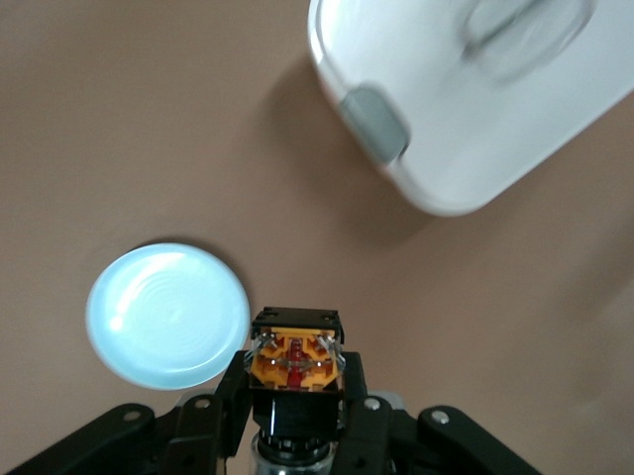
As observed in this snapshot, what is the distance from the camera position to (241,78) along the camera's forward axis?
43.8 centimetres

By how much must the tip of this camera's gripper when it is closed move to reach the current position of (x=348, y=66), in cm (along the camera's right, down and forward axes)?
(3.3, -20.2, 14.1)

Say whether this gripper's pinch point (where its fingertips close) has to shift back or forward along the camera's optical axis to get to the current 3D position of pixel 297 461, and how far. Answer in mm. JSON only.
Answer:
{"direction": "back", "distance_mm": 27}

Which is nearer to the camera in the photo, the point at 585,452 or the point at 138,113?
the point at 138,113

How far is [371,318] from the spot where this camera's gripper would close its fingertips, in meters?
0.364

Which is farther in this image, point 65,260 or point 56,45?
point 65,260

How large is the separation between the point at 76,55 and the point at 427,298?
1.665 feet

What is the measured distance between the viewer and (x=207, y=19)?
0.422 meters

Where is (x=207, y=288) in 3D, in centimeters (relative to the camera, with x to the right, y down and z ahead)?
(-13.8, 5.7, 47.0)

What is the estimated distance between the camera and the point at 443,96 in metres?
0.320

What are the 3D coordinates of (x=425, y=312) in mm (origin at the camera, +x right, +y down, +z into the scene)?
(145, 97, 527)

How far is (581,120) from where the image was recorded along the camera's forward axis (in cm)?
34.3

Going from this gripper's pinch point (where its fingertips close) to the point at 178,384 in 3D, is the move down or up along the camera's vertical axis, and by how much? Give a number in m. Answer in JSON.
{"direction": "down", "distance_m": 0.118}

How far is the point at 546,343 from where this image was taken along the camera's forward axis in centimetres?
56.5

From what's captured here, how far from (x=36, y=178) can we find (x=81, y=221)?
0.214 ft

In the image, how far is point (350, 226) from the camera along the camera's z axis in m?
0.489

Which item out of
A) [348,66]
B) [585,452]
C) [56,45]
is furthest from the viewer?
[585,452]

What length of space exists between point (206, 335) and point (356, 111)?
1.087 ft

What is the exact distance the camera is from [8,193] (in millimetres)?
426

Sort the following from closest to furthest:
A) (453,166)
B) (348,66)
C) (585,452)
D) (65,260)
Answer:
(348,66), (453,166), (65,260), (585,452)

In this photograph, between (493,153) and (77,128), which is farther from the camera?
(77,128)

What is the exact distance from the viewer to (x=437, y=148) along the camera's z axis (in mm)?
327

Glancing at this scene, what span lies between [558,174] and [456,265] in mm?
186

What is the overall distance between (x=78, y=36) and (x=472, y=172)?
0.429 metres

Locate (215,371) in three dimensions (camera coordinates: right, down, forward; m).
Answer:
(-0.132, 0.164, 0.483)

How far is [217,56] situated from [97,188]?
0.668ft

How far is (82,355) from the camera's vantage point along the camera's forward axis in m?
0.472
